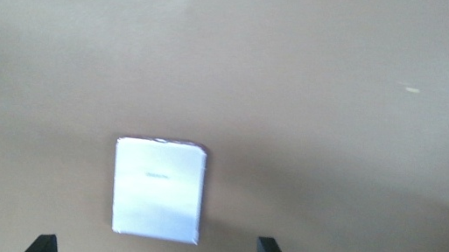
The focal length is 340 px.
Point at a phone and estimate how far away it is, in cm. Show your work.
Pixel: (159, 172)
Edge pixels: (152, 237), (162, 139)
Span in pixels = sqrt((162 - 152)**2 + (237 - 139)**2) = 99 px
Real span ~ 8.6 cm
Distance = focal length * real span / span in pixels = 340 * 8.6 / 99 = 29.5 cm
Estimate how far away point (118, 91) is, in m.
0.29
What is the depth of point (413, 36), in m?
0.26
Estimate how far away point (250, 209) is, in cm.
29.4
